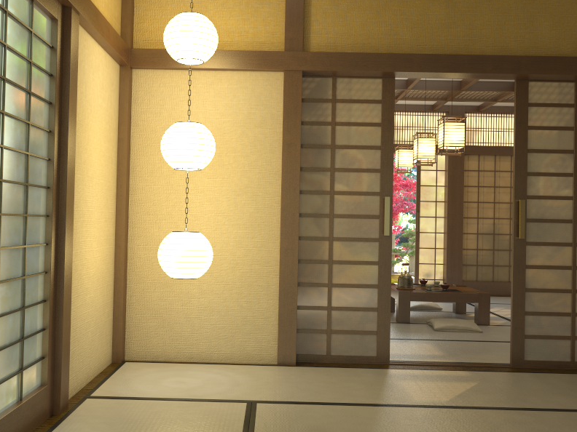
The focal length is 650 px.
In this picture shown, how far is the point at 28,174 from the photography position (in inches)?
122

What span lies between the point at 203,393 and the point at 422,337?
292 cm

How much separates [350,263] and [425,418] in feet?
5.42

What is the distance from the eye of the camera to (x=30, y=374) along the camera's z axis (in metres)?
3.20

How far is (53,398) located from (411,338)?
3.64 meters

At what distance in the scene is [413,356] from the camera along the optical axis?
5.33m

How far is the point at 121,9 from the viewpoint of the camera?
481 centimetres

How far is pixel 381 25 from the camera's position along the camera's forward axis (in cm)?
495

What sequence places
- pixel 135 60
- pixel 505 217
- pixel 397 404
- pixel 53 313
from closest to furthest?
1. pixel 53 313
2. pixel 397 404
3. pixel 135 60
4. pixel 505 217

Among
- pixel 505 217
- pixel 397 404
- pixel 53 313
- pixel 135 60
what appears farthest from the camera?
pixel 505 217

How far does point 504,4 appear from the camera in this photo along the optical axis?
4.98 metres

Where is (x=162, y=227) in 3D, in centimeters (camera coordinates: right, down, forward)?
(-96, 9, 489)

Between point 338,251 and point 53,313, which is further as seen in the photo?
point 338,251

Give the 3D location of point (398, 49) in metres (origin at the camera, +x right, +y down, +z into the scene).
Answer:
(0.83, -1.27, 4.95)

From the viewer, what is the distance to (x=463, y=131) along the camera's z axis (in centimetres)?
645

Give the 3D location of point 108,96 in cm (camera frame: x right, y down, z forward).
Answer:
(-127, -85, 451)

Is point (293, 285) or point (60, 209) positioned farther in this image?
point (293, 285)

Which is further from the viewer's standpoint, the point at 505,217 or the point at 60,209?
the point at 505,217

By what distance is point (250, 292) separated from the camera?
4.90m

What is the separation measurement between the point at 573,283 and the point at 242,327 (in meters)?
2.58

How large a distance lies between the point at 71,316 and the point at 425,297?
437cm

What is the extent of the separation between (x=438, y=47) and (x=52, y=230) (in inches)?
125

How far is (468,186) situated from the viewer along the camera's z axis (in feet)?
33.9
